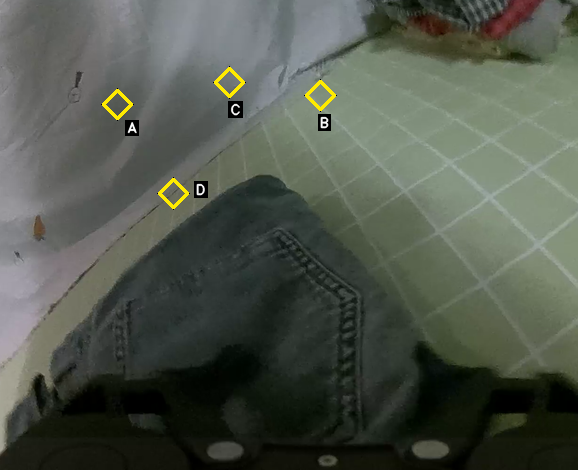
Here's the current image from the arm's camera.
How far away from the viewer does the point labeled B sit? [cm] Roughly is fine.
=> About 45 cm.
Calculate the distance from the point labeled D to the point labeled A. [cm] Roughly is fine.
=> roughly 17 cm
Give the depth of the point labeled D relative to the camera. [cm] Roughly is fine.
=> Close to 51 cm.
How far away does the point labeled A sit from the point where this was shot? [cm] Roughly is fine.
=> 47 cm.
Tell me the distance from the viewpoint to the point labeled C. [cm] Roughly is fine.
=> Around 51 cm.
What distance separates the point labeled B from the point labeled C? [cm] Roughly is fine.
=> Somewhere around 16 cm.
